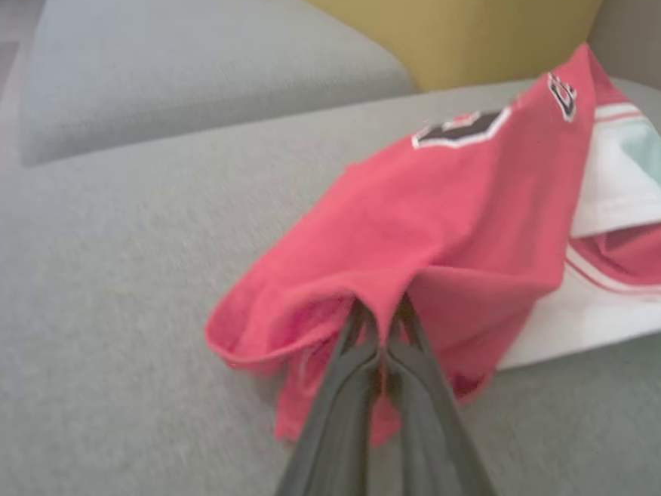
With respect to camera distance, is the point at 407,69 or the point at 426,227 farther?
the point at 407,69

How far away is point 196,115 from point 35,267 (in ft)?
1.073

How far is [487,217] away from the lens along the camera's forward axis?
0.139 metres

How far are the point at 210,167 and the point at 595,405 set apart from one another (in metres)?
0.285

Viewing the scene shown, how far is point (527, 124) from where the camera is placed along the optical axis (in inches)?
6.42

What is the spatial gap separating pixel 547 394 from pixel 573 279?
7.2cm

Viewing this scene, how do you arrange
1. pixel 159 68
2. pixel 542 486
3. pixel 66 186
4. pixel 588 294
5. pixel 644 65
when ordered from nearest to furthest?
pixel 542 486
pixel 588 294
pixel 66 186
pixel 159 68
pixel 644 65

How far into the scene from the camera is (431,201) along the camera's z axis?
0.139 meters

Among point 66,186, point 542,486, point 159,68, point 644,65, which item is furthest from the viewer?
point 644,65

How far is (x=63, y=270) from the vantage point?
8.44 inches

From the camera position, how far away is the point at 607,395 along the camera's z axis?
0.152 meters

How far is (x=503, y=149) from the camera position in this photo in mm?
146

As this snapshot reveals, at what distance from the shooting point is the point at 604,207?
0.192 m

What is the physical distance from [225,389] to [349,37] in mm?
660

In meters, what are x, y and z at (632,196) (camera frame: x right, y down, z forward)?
(0.171, -0.030, 0.187)

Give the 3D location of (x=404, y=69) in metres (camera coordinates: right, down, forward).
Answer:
(0.128, -0.311, 0.639)

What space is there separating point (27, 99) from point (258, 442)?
0.552 metres

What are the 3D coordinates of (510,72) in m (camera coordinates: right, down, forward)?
(0.298, -0.293, 0.585)

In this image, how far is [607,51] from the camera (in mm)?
612

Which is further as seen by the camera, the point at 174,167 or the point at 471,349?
the point at 174,167

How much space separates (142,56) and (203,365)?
0.508m

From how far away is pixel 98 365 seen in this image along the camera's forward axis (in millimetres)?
171

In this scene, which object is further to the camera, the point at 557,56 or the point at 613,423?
the point at 557,56
